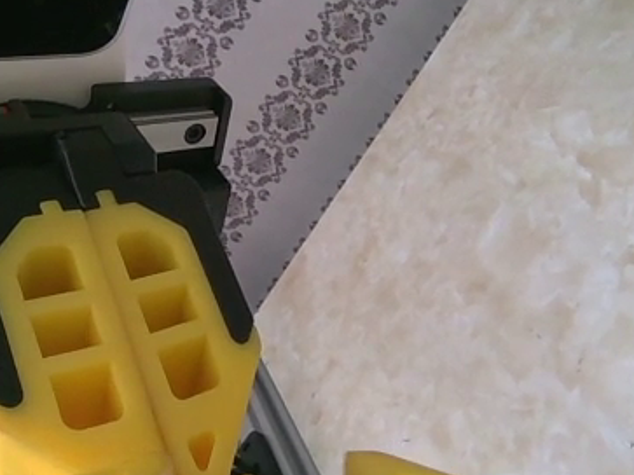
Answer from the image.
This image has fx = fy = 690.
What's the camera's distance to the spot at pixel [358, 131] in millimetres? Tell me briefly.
817mm, roughly.

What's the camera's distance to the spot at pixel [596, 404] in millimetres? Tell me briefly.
392mm, roughly.

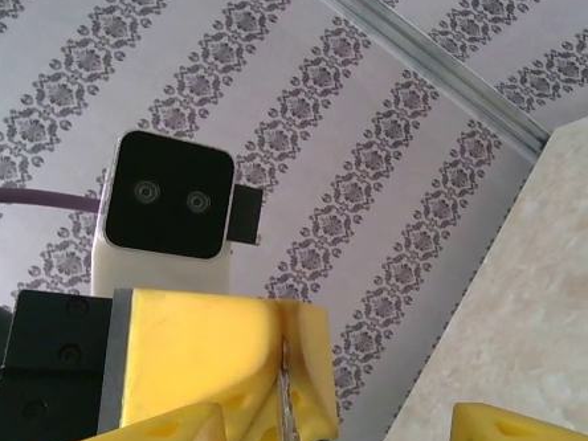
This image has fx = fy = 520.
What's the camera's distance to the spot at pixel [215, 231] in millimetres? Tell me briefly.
195mm, roughly.

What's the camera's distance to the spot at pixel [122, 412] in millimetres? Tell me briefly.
110mm, roughly.

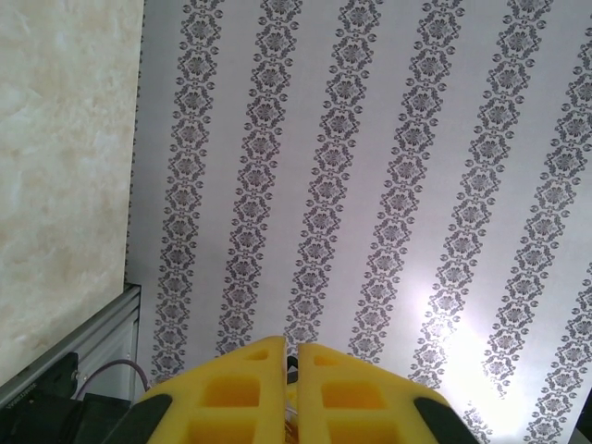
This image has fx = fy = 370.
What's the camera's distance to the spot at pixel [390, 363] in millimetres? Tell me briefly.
753mm, roughly.

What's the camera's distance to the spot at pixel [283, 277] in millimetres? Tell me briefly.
720mm, roughly.

